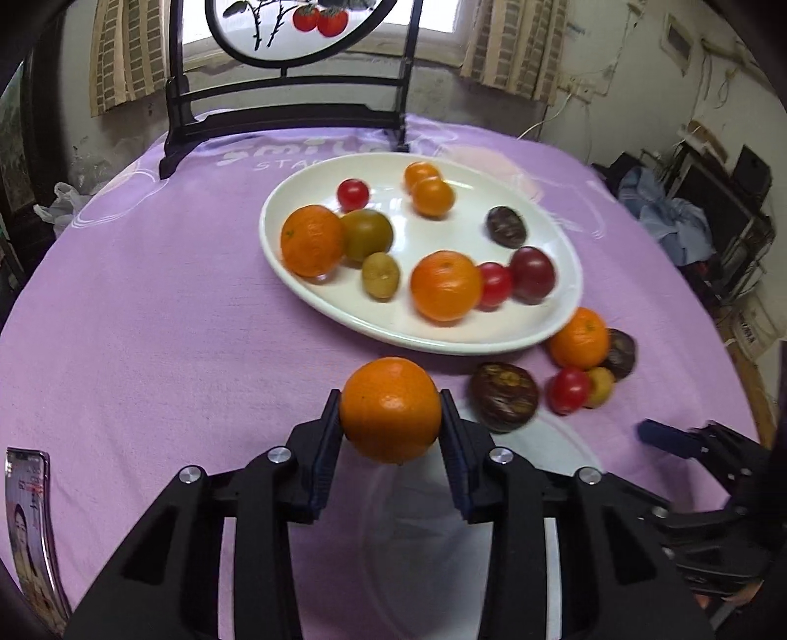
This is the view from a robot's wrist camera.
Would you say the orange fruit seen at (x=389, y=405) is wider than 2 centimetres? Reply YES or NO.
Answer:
YES
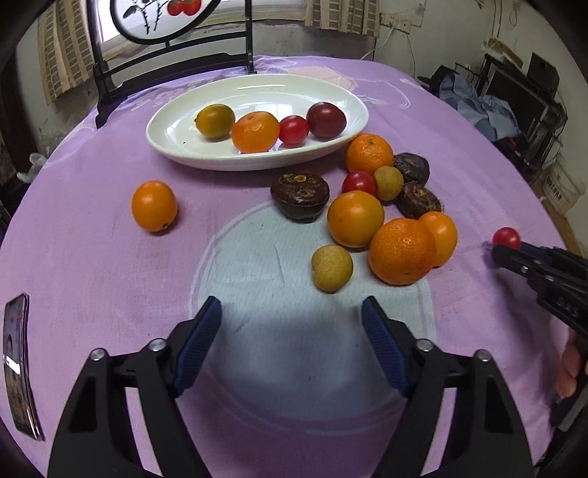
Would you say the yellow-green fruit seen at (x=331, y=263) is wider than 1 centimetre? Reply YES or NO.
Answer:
YES
